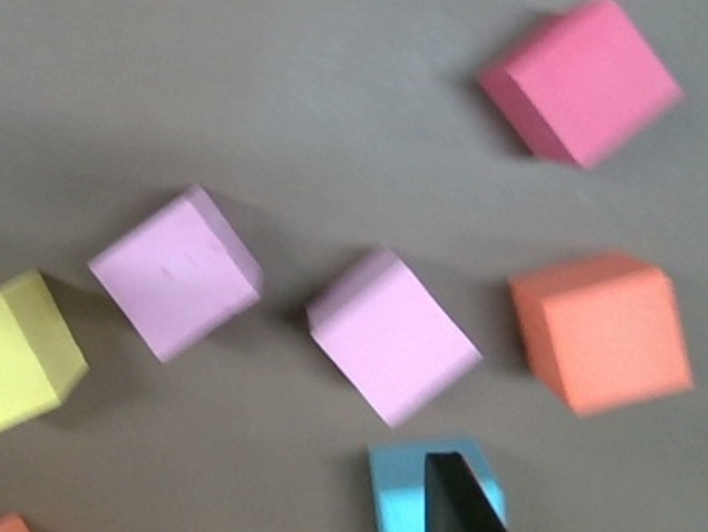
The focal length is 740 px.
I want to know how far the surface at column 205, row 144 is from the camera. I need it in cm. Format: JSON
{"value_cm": 40.8}
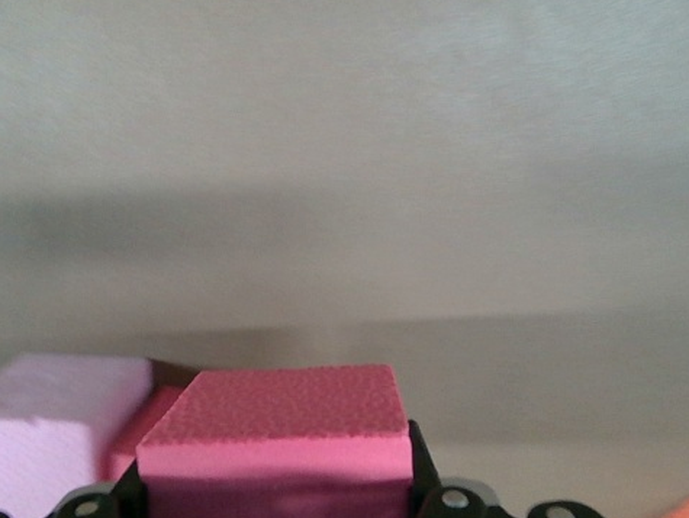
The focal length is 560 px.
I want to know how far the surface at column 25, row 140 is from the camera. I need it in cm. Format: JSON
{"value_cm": 23.8}
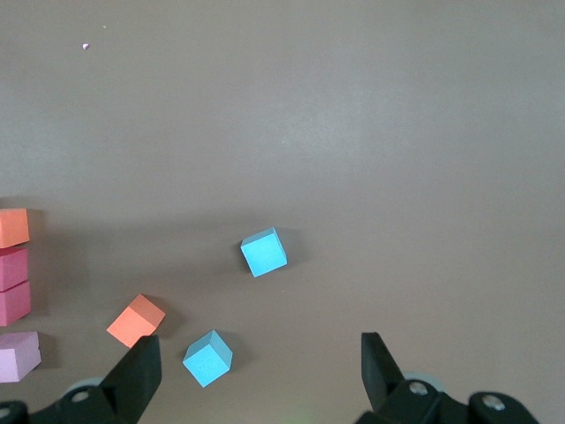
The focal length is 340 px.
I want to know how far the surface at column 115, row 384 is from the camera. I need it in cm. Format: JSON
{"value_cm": 11.3}
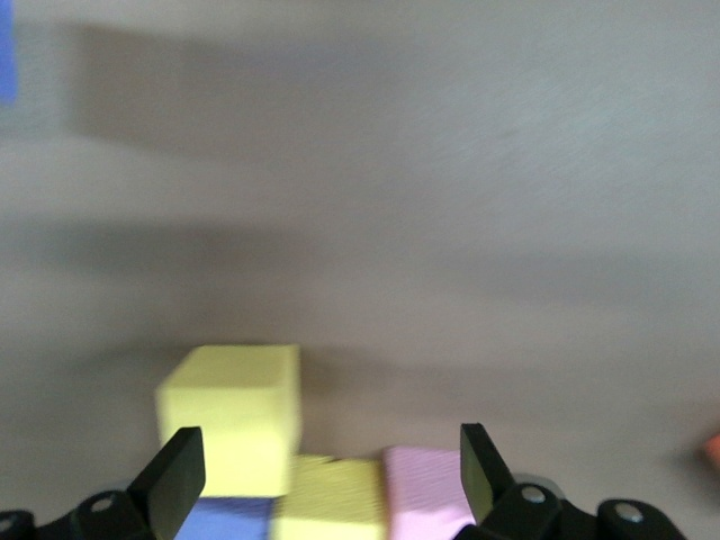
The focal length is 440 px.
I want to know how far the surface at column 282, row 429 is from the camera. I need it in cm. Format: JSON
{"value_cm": 22.3}
